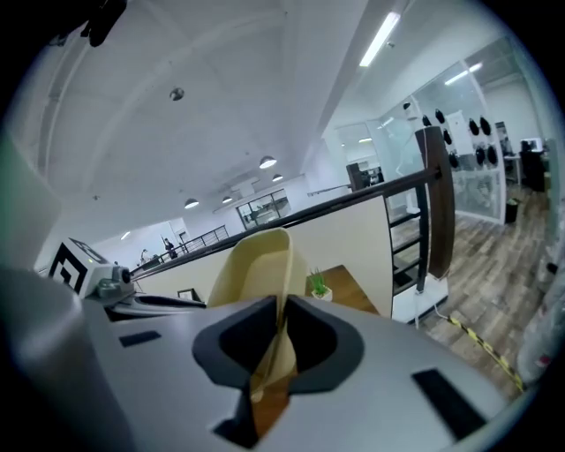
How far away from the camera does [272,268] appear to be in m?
0.166

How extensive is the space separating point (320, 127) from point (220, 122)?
230.6 cm

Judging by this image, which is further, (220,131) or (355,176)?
(220,131)

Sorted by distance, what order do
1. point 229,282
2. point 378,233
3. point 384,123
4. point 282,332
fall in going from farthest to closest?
1. point 384,123
2. point 378,233
3. point 229,282
4. point 282,332

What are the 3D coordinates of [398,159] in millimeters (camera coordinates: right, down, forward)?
(2816, -1726, 2454)

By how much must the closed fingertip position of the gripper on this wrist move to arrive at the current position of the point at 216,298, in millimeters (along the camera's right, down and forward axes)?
(-79, 36, 42)

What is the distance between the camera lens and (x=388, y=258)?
562mm

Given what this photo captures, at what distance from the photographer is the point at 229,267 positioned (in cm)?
17.1

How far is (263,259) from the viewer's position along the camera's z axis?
183 millimetres

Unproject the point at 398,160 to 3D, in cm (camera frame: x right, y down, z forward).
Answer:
(282.7, -171.2, 247.0)

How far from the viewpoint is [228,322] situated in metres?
0.063

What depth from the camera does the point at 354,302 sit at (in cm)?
36.5

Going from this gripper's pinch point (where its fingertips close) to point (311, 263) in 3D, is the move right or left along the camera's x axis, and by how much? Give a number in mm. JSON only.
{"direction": "right", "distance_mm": 129}

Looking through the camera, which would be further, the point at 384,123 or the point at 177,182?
the point at 177,182

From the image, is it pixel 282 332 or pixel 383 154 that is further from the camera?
pixel 383 154

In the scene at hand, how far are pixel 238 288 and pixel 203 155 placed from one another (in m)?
4.596

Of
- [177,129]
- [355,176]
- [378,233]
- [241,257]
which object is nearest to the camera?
[241,257]

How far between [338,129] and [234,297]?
389.7 centimetres

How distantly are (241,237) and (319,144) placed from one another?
3.419m

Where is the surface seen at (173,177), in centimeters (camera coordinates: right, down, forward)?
(-366.4, -171.1, 351.2)

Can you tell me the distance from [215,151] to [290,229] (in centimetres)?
429.9

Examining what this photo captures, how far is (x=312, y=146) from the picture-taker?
10.018ft

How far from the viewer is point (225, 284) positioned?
0.159 metres

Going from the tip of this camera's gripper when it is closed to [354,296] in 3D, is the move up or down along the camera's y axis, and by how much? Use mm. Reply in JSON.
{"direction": "down", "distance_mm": 170}

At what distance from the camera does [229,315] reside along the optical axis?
0.233 feet

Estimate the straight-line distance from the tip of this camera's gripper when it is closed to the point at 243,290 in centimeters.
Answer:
8.2

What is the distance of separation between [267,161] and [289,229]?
140.06 inches
